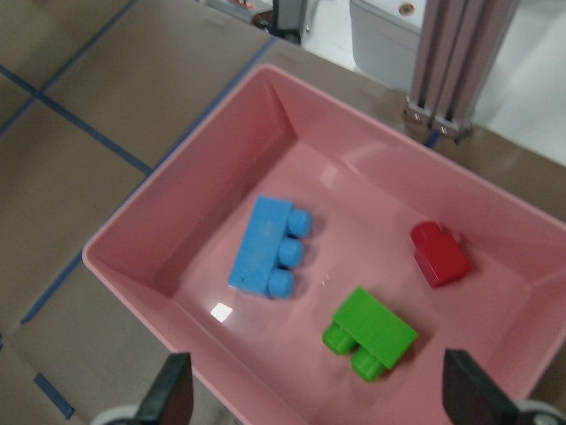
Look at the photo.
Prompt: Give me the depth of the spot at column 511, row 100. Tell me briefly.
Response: Maybe 49.8 centimetres.

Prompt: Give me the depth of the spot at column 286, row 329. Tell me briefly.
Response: Maybe 38.9 centimetres.

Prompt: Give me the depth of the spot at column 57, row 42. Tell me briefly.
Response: Maybe 59.8 centimetres.

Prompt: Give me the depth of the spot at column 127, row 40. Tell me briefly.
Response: Maybe 57.3 centimetres.

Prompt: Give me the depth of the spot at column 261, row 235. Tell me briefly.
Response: Maybe 39.1 centimetres.

